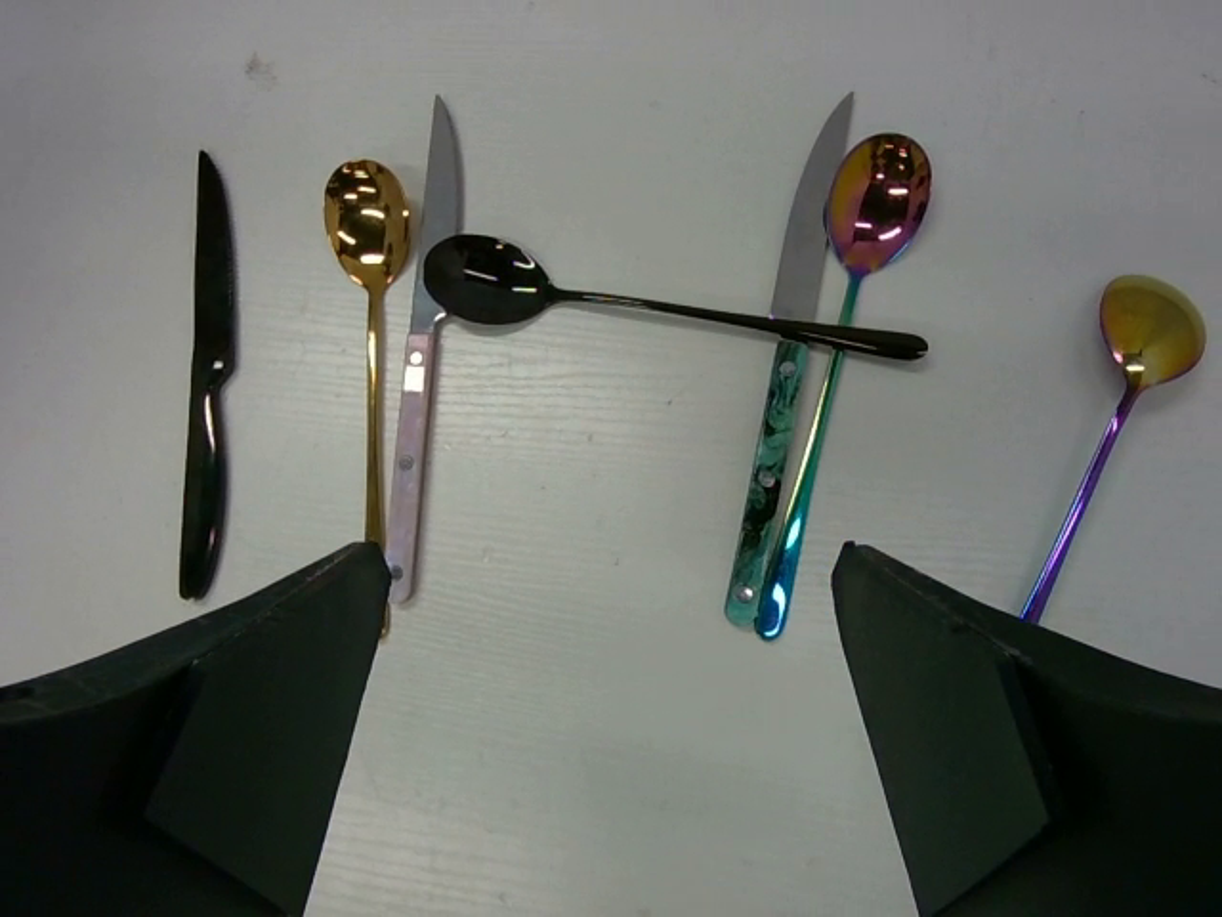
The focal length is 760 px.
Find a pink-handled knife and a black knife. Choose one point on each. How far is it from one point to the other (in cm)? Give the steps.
Pink-handled knife: pixel (443, 182), depth ~ 34.4 cm
Black knife: pixel (205, 491), depth ~ 32.6 cm
Offset across the image ~ 17.3 cm
Depth offset = 34.4 - 32.6 = 1.8 cm
Straight-line distance = sqrt(offset across the image**2 + depth offset**2) = sqrt(17.3**2 + 1.8**2) = 17.4 cm
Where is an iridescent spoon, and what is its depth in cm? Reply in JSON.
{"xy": [1152, 325], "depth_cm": 27.7}
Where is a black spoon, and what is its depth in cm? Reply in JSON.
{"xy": [482, 277], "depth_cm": 31.5}
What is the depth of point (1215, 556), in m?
0.273
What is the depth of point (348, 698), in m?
0.130
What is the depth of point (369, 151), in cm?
35.4
